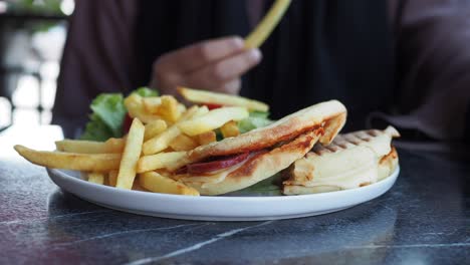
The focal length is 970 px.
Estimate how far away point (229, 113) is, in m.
0.75
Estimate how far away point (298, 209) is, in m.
0.67
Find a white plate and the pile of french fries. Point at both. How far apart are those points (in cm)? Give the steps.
White plate: pixel (219, 201), depth ≈ 65.4 cm
Pile of french fries: pixel (152, 142), depth ≈ 71.4 cm
Gap in the image plane ≈ 6.4 cm
Depth gap = 71.4 − 65.4 = 6.0 cm
Total distance = √(gap in the image plane² + depth gap²) = √(6.4² + 6.0²) = 8.8 cm
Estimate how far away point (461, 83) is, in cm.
116.3
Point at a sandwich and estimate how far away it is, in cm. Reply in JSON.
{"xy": [259, 151], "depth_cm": 68.6}
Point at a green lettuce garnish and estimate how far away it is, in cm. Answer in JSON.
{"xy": [109, 115], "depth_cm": 92.2}
